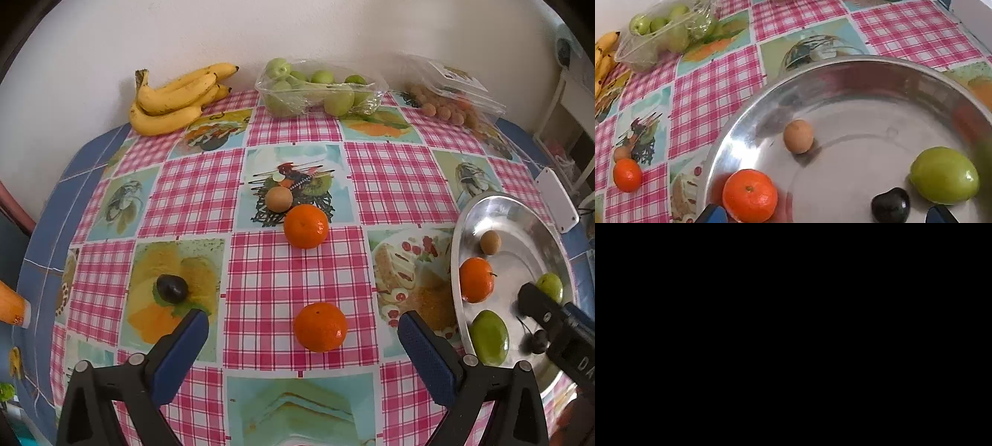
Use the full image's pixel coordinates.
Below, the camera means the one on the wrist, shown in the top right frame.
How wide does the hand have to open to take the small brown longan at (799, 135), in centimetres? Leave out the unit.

2.4

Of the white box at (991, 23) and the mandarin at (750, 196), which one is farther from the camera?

white box

